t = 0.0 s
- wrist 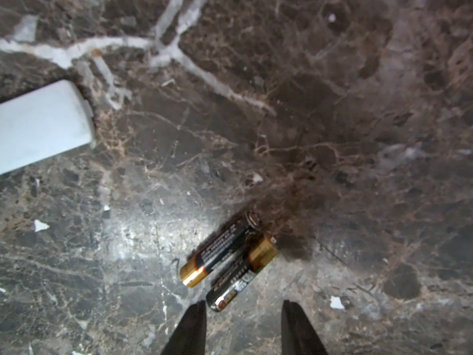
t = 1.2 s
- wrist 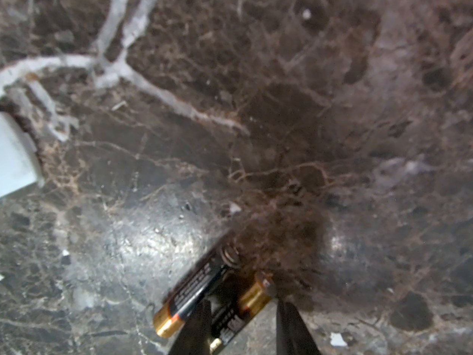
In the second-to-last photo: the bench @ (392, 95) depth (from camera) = 3.6 inches
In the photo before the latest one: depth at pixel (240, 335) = 5.2 inches
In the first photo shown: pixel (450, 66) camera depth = 3.4 inches
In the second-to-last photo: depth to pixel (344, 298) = 4.7 inches
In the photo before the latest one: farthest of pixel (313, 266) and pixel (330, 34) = Pixel (313, 266)
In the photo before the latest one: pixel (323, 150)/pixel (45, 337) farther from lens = Pixel (45, 337)
